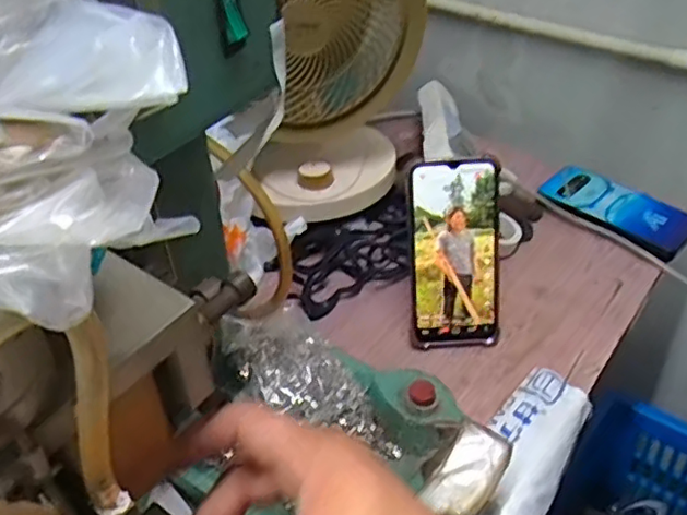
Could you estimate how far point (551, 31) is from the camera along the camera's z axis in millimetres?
991

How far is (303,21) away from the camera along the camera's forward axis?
0.613m

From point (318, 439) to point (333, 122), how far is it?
468mm

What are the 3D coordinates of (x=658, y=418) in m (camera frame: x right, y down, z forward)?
(0.436, 0.223, 0.944)

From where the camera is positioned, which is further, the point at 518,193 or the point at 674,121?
the point at 674,121

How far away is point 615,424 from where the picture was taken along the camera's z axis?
0.984m

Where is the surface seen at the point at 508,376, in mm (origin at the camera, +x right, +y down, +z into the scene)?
(147, 107, 604)

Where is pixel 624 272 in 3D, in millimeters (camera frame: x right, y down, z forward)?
(283, 15, 685)

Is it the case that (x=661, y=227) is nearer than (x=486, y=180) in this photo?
No

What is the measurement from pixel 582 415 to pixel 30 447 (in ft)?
1.593

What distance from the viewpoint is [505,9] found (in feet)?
3.352

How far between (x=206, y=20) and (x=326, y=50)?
350 millimetres

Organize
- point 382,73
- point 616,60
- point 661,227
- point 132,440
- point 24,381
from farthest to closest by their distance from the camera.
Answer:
point 616,60 > point 661,227 > point 382,73 > point 132,440 > point 24,381

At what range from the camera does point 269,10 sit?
1.021 feet

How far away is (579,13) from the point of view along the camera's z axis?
0.925 meters

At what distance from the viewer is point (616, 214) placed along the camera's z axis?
2.371 feet

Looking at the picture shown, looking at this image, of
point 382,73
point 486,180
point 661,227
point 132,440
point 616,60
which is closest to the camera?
point 132,440

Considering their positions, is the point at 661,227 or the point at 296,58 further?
the point at 661,227

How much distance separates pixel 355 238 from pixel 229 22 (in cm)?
44.4

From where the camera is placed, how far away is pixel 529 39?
40.28 inches

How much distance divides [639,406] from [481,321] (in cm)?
48.4

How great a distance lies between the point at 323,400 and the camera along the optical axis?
0.484m

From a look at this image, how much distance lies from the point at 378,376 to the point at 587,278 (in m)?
0.295
